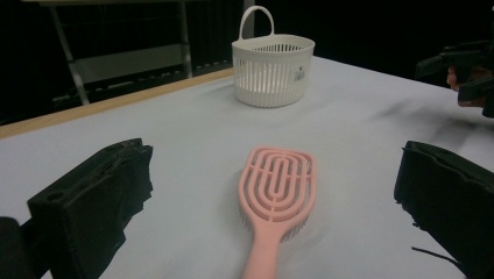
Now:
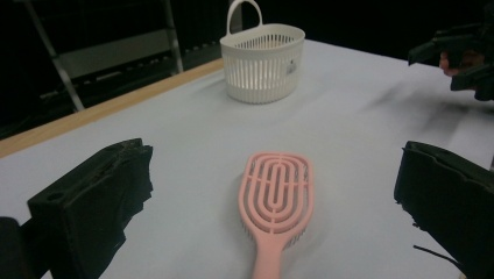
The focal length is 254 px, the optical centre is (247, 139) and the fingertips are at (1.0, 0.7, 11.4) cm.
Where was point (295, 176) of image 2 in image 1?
[298, 169]
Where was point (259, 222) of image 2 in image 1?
[258, 210]
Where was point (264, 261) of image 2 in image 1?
[261, 248]
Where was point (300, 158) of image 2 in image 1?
[304, 154]
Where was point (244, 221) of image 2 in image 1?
[243, 209]
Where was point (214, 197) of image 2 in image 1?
[214, 188]
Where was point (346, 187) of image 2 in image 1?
[350, 188]
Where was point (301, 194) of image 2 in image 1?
[303, 186]
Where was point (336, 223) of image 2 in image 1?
[338, 221]
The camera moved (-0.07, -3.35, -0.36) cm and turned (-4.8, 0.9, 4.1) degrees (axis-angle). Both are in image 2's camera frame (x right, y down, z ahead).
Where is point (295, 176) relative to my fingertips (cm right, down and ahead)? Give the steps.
Same point in image 1: (298, 169)
Lens distortion: small
Without the rotation = (298, 169) rotated by (4.8, -0.9, -4.1) degrees = (295, 144)
Disparity in y = 144 − 176 = -32 px
Pixels from centre = 144 − 139 = 5 px
Depth = (focal length × move down − pixels from centre × move ahead) ÷ disparity = (254 × (-3.35) − 5 × (-0.36)) ÷ (-32) = (-850.9 − (-1.8)) ÷ (-32) = -849.1 ÷ (-32) = 26.5 cm
Right of the camera = (x − centre x) × depth ÷ focal length = (295 − 247) × 26.5 ÷ 254 = 5.0 cm
Down from the camera = (y − centre y) × depth ÷ focal length = (176 − 139) × 26.5 ÷ 254 = 3.9 cm
Offset = (right, down, depth) − fingertips = (5.0, 3.9, 26.5) − (1.0, 0.7, 11.4) = (4.0, 3.2, 15.1) cm
Is that point where the fingertips would close? no
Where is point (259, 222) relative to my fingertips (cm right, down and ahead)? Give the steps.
Same point in image 1: (258, 210)
Lens distortion: small
Without the rotation = (258, 210) rotated by (4.8, -0.9, -4.1) degrees = (258, 187)
Disparity in y = 187 − 222 = -35 px
Pixels from centre = 187 − 139 = 48 px
Depth = (focal length × move down − pixels from centre × move ahead) ÷ disparity = (254 × (-3.35) − 48 × (-0.36)) ÷ (-35) = (-850.9 − (-17.28)) ÷ (-35) = -833.62 ÷ (-35) = 23.8 cm
Right of the camera = (x − centre x) × depth ÷ focal length = (259 − 247) × 23.8 ÷ 254 = 1.1 cm
Down from the camera = (y − centre y) × depth ÷ focal length = (222 − 139) × 23.8 ÷ 254 = 7.8 cm
Offset = (right, down, depth) − fingertips = (1.1, 7.8, 23.8) − (1.0, 0.7, 11.4) = (0.1, 7.1, 12.4) cm
Is that point where the fingertips would close? no
